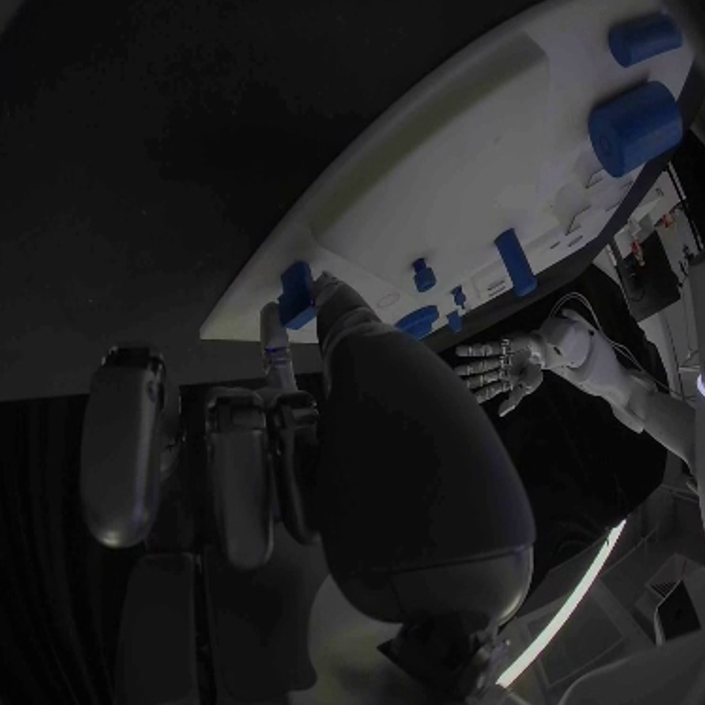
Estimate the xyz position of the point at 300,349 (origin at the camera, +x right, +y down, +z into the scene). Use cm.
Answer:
(-6.0, -0.3, 29.0)

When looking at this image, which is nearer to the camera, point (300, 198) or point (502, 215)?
point (300, 198)

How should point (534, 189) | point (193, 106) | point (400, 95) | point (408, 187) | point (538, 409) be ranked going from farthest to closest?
1. point (538, 409)
2. point (534, 189)
3. point (408, 187)
4. point (400, 95)
5. point (193, 106)

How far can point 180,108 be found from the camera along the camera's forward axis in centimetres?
5.1

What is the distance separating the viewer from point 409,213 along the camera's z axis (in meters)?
0.116

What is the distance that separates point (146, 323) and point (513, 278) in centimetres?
25.3

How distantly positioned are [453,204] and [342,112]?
72 millimetres

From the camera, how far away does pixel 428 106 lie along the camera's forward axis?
0.240 ft

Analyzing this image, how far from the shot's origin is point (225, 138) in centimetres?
6.7

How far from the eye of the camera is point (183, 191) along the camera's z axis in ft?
0.249

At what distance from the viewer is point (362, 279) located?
0.187 m

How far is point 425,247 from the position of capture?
151 mm

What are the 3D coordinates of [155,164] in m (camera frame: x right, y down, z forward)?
(-0.066, -0.053, 0.061)

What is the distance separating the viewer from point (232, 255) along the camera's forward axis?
120mm

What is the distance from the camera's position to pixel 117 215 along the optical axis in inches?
2.61

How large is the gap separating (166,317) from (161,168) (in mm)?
99

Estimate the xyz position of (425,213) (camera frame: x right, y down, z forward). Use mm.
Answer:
(38, -57, 120)

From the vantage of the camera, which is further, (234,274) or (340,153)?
(234,274)

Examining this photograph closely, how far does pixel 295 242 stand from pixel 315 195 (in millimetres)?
27

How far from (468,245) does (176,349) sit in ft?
0.782

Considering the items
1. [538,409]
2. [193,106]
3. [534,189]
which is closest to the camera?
[193,106]

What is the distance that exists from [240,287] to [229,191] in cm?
6.1

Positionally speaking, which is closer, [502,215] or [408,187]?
[408,187]
